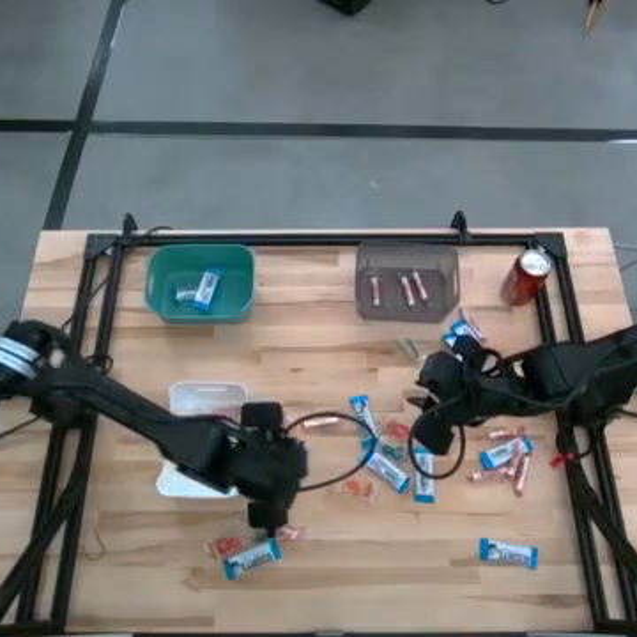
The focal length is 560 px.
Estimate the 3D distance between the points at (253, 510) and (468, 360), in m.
0.398
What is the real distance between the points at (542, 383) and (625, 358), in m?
0.101
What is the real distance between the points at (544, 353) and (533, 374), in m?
0.031
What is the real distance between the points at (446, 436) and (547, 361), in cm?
18.6
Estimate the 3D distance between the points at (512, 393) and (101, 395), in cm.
51.0
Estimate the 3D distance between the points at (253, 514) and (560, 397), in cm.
46.8
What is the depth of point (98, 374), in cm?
66.4
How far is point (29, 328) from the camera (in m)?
0.689
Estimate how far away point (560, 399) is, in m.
0.706
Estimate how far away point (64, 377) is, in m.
0.645
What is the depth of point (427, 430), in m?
0.800
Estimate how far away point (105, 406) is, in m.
0.663
